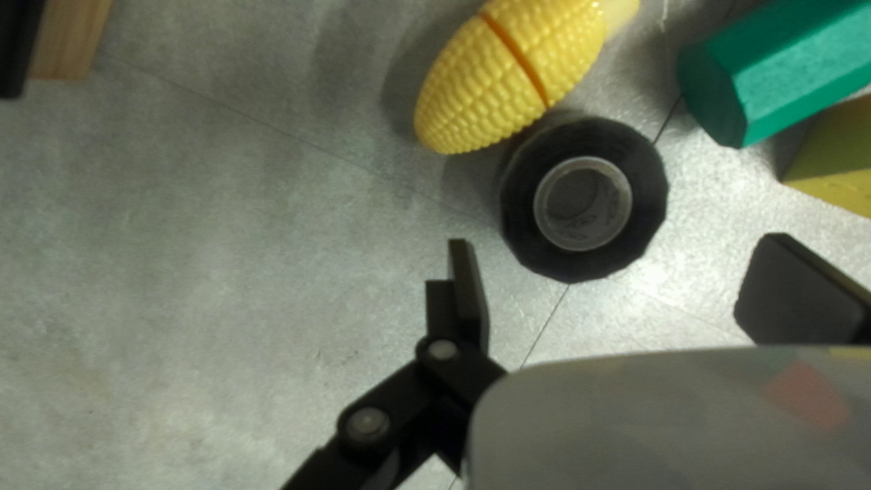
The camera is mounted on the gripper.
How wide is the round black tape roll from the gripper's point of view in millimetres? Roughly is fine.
around 53 mm
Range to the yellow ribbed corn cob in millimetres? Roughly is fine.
around 142 mm
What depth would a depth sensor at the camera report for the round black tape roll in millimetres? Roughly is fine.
around 163 mm
